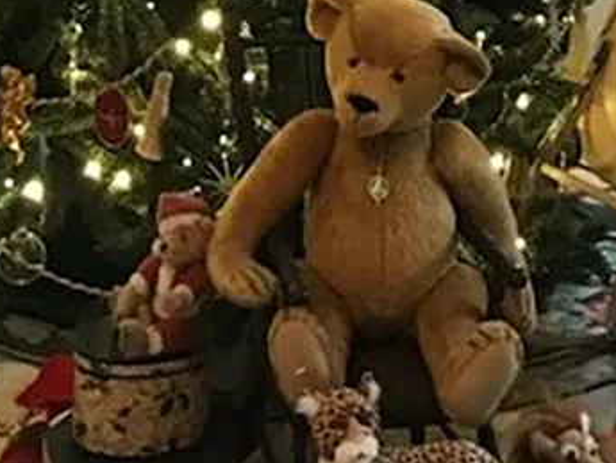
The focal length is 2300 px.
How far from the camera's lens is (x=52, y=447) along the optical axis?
2908 millimetres

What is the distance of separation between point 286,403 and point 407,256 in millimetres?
239

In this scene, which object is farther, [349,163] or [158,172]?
[158,172]

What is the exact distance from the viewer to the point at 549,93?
366cm

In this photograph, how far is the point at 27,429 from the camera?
3.06 metres

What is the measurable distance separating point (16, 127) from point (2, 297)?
0.34 m

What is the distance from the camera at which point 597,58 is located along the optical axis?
3.50 meters

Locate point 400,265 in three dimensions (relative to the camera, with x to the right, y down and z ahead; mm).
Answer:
(117, 43, 2902)

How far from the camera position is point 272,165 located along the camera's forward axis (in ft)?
9.60

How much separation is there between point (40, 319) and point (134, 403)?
921 millimetres

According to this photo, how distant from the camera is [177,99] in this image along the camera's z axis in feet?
11.4

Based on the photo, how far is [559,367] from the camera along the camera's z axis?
362 centimetres

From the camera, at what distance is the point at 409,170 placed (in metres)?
2.91

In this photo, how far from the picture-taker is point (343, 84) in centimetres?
283

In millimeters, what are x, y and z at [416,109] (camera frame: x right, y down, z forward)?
(135, -151, 2855)

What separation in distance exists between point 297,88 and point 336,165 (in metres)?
0.41

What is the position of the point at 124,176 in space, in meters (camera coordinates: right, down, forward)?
(-0.28, -0.08, 3.53)

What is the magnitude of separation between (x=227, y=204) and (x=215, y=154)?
52 cm

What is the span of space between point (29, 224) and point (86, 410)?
2.39ft

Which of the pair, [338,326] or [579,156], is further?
[579,156]

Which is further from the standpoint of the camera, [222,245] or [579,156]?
[579,156]
